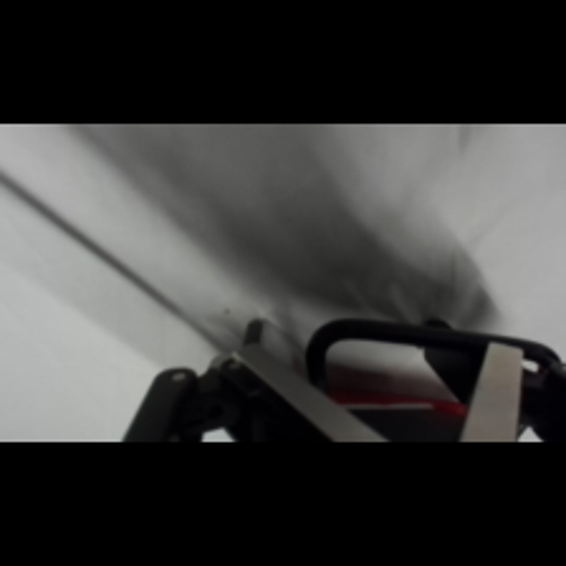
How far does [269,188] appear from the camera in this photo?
12.5cm

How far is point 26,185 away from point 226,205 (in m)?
0.08

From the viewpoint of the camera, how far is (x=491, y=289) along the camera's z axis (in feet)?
0.47

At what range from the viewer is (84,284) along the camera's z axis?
5.77 inches

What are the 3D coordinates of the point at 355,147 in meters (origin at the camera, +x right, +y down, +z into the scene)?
(0.027, -0.054, 0.117)

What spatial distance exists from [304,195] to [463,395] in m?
0.10

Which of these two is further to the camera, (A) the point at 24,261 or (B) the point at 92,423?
(B) the point at 92,423

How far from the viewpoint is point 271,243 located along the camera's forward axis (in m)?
0.14

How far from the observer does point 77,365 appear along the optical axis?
6.65 inches

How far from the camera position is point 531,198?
12.4 cm

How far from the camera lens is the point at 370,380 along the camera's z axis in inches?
6.68

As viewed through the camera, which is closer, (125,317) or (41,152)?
(41,152)

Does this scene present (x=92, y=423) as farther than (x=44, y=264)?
Yes

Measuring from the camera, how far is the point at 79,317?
0.15m

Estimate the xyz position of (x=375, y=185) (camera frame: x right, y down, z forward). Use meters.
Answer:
(0.037, -0.041, 0.123)

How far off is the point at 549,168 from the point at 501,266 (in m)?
0.04

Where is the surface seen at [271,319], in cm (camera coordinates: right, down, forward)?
(-0.6, 1.6, 15.3)

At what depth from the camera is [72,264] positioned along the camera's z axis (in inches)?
5.58

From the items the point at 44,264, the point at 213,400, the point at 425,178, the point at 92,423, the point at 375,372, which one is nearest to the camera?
the point at 213,400

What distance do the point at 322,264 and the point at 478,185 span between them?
70 mm

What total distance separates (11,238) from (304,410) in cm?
15.0

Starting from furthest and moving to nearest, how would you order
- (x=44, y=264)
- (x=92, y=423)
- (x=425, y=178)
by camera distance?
(x=92, y=423), (x=44, y=264), (x=425, y=178)

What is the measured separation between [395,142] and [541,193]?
65 millimetres
